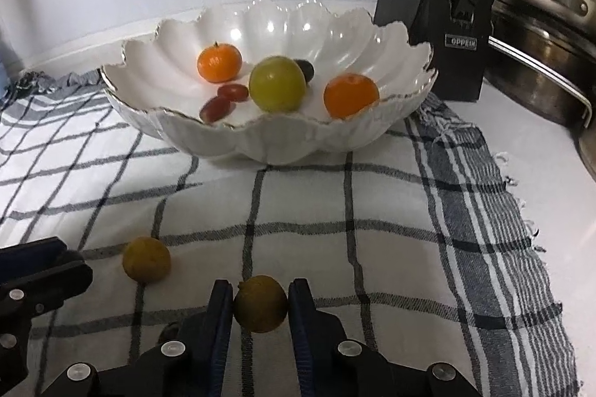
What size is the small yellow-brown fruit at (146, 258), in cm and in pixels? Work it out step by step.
Actual size ≈ 2.5 cm
Edge pixels: (146, 236), (146, 283)
Size in the image = 283 - 236 = 47 px
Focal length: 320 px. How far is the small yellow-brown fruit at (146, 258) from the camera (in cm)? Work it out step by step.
Depth = focal length * actual size / size in the image = 320 * 2.5 / 47 = 17.0 cm
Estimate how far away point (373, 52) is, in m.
0.278
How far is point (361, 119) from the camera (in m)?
0.162
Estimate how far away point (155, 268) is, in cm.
15.9
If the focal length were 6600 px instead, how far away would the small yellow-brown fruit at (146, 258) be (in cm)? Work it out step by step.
Depth = focal length * actual size / size in the image = 6600 * 2.5 / 47 = 351.1 cm
